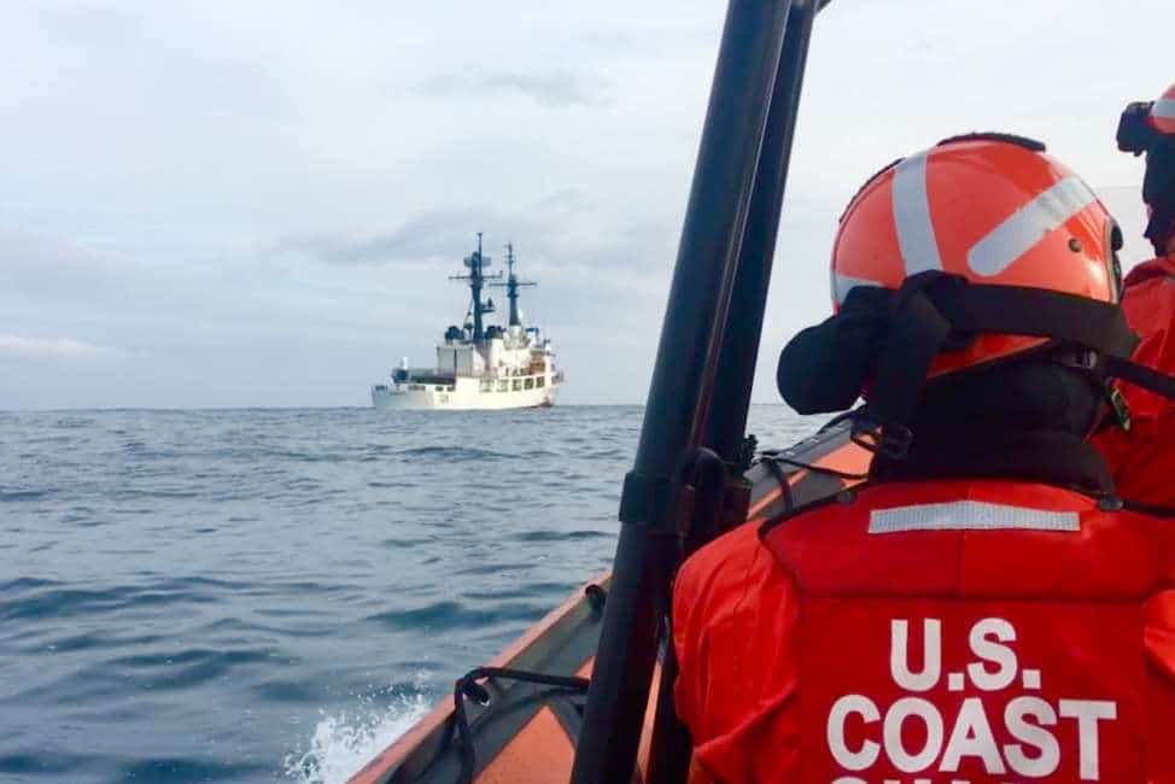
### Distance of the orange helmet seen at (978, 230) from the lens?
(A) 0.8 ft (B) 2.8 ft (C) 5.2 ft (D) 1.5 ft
C

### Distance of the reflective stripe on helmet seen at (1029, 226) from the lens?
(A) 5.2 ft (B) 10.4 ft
A

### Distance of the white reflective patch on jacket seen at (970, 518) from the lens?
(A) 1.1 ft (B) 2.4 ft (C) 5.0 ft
C

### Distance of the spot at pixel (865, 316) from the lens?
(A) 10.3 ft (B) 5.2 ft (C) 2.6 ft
B

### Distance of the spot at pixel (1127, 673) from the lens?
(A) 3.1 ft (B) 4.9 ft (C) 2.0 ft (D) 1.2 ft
B

